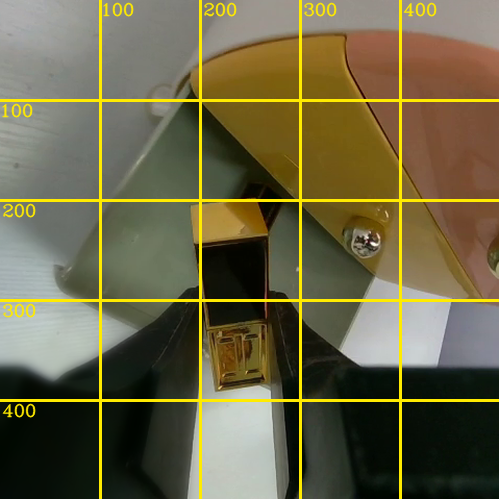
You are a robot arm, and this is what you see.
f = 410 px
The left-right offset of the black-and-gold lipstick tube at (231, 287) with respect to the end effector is 0.1 centimetres left.
